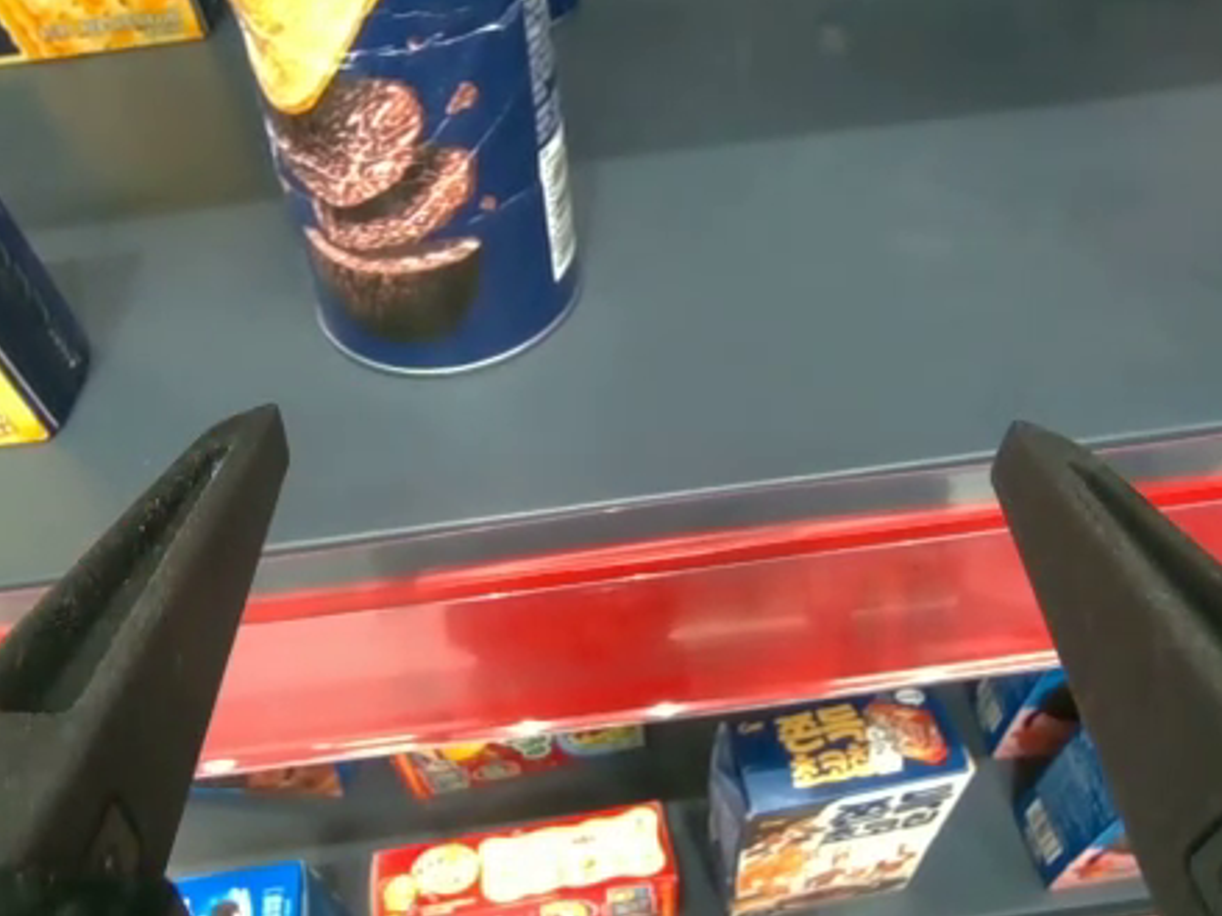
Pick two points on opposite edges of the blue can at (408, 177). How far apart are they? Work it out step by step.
Real span ≈ 6.1 cm
Edges: (282, 183), (569, 170)
Apparent span = √((569 - 282)² + (183 - 170)²) = 287 px
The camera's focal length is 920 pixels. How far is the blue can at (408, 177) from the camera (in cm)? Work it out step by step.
Depth = focal length · real span / apparent span = 920 · 6.1 / 287 = 19.6 cm
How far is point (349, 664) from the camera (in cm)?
18.8
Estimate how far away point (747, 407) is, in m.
0.200
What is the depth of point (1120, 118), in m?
0.262
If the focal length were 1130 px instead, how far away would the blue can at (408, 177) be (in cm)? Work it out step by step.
Depth = focal length · real span / apparent span = 1130 · 6.1 / 287 = 24.0 cm
